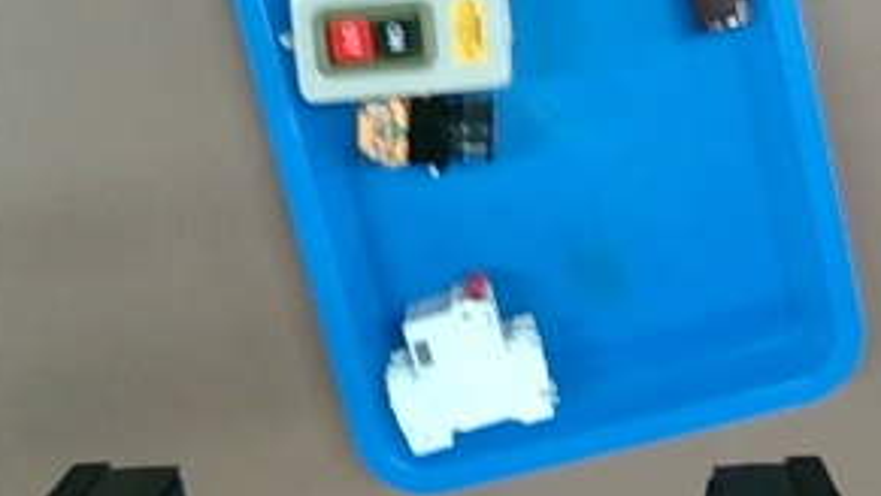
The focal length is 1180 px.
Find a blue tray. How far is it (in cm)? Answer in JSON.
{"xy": [655, 207], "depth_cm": 60.8}
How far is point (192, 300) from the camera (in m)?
0.606
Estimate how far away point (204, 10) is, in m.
0.587
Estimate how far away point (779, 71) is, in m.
0.574
